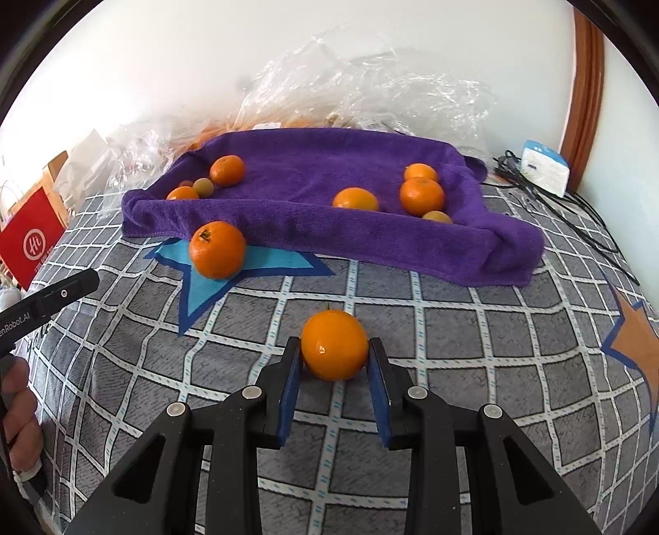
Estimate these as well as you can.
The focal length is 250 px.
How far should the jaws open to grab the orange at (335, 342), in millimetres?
29 millimetres
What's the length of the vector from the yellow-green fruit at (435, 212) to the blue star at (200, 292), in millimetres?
183 millimetres
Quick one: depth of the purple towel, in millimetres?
165 millimetres
